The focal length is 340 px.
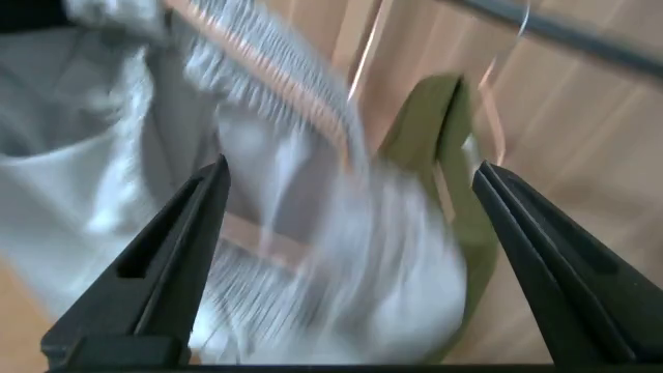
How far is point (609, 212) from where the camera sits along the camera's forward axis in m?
0.650

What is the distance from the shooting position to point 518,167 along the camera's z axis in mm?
691

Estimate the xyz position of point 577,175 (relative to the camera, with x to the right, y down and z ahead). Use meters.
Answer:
(0.472, -0.025, 0.644)

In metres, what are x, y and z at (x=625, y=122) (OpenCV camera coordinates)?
(0.495, -0.111, 0.566)

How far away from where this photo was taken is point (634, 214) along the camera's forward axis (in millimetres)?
630

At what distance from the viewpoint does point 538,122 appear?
629 millimetres

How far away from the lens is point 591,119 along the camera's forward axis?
0.586m

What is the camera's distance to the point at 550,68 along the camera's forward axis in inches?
22.69

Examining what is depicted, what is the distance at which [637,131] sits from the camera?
564mm

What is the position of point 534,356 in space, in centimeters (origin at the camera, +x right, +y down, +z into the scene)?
(55.1, 45.8, 91.4)

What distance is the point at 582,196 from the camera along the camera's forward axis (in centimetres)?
65.9

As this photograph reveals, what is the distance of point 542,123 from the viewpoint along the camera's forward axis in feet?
2.055
